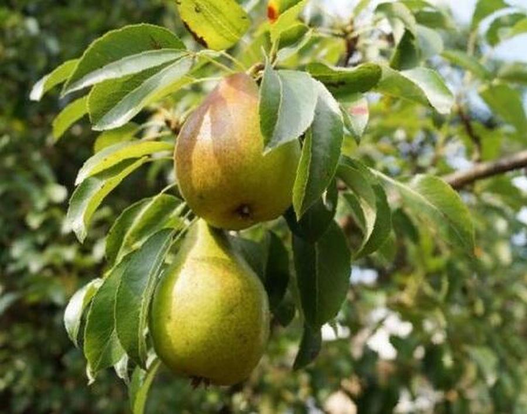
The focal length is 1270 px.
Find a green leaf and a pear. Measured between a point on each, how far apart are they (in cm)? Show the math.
Green leaf: pixel (140, 294), depth ≈ 70.7 cm
Pear: pixel (210, 311), depth ≈ 69.2 cm
Offset in the image plane ≈ 4.0 cm
Depth offset = 70.7 − 69.2 = 1.5 cm
Straight-line distance = √(offset in the image plane² + depth offset²) = √(4.0² + 1.5²) = 4.3 cm
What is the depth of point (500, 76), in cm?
103.4
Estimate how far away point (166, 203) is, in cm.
81.0
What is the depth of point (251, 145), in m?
0.674
